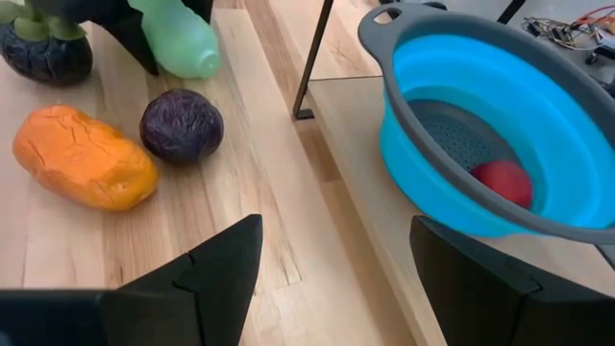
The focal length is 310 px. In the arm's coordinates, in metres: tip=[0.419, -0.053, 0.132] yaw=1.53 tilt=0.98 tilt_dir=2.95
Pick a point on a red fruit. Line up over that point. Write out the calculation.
Red fruit: pixel (501, 174)
Going straight down, the gripper lands at: (277, 311)
Offset right in the picture ≈ 0.144 m
Offset up in the picture ≈ 0.082 m
Picture right, in the arm's axes = (cos(yaw), sin(yaw)) = (cos(1.53), sin(1.53)) = (0.041, 0.999)
Picture up, in the arm's axes = (-sin(yaw), cos(yaw)) = (-0.999, 0.041)
Move = offset right × picture right + offset up × picture up = 0.144 × (0.041, 0.999) + 0.082 × (-0.999, 0.041) = (-0.076, 0.147) m
New position = tip + move = (0.419, -0.053) + (-0.076, 0.147) = (0.343, 0.094) m
Length of the move = √((-0.076)² + 0.147²) = 0.165 m
Already lined up (within 0.02 m)? 0.165 ≥ 0.02, so no
